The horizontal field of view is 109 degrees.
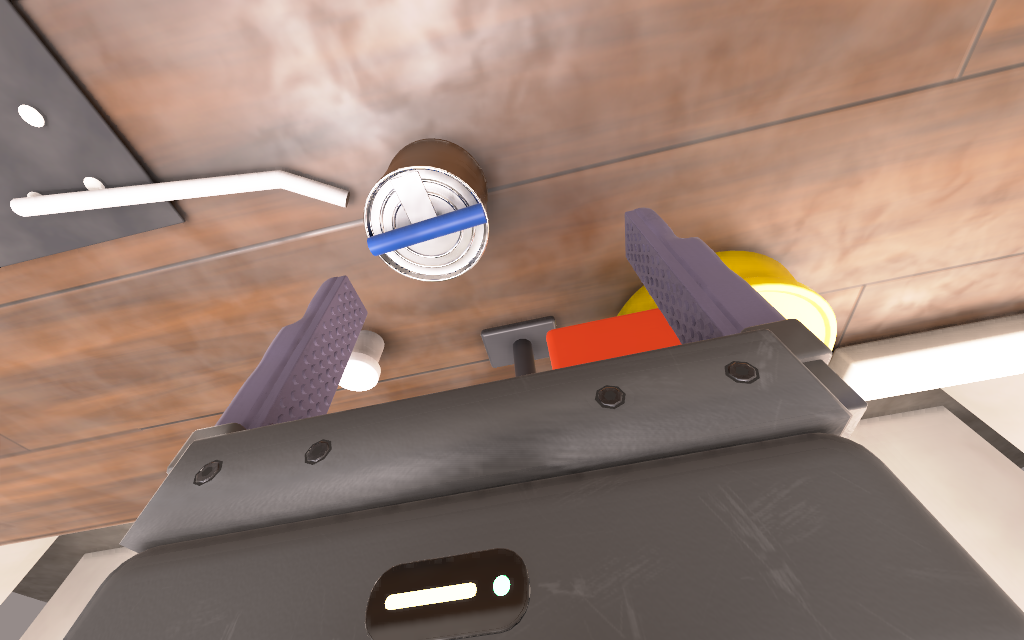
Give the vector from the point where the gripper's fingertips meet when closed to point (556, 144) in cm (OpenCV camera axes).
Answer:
(3.6, -8.0, 6.6)

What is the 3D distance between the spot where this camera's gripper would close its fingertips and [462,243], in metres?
0.051

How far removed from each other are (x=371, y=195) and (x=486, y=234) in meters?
0.057

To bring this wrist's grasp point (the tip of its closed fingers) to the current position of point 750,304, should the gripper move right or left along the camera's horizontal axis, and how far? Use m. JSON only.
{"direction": "right", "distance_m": 0.066}

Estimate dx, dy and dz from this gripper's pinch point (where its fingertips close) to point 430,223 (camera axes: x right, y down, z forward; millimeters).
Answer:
(-30, -25, 30)

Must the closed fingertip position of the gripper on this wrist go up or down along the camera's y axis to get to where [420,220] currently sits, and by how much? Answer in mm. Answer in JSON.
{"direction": "up", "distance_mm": 27}

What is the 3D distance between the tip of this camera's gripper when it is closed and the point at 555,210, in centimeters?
10.9

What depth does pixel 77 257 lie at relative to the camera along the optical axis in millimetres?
240

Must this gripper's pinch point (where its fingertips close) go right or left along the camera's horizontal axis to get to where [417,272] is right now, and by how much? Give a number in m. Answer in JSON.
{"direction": "left", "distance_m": 0.042}

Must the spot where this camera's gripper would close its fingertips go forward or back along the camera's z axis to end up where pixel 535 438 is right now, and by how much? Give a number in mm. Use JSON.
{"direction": "back", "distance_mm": 94}

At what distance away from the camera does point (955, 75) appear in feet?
0.681

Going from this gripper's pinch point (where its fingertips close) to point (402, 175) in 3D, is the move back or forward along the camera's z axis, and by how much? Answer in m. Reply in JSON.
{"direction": "forward", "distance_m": 0.022}

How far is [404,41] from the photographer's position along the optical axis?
0.601 feet

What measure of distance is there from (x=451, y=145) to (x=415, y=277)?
78mm

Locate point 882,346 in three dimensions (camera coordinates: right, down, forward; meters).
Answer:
(0.322, 0.023, 0.323)

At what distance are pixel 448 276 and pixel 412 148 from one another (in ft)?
0.233

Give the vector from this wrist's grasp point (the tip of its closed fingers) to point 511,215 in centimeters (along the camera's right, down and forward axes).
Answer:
(1.0, -4.6, 9.0)

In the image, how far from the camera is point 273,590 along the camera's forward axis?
4.7 cm

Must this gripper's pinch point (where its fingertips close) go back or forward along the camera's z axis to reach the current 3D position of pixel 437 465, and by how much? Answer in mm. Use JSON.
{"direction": "back", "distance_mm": 94}

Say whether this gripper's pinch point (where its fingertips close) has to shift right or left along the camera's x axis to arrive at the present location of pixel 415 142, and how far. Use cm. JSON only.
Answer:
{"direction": "left", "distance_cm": 4.4}
